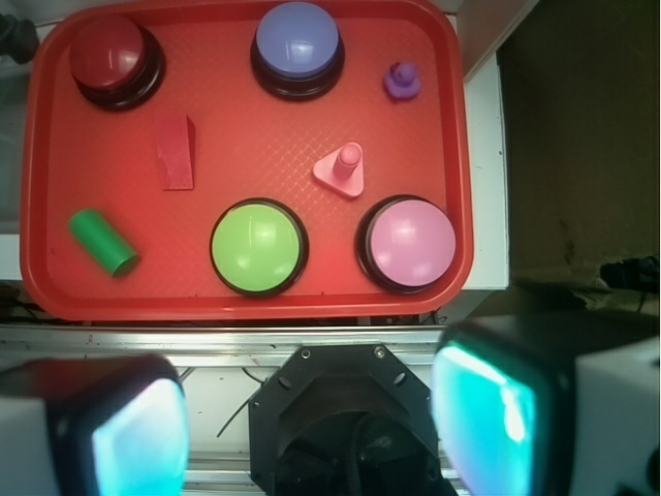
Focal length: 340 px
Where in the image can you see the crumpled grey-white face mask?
No crumpled grey-white face mask in view, so I can't say.
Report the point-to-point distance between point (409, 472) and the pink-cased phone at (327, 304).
The camera can't see the pink-cased phone from here.
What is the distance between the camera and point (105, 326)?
283 millimetres
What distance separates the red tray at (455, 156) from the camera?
298 millimetres
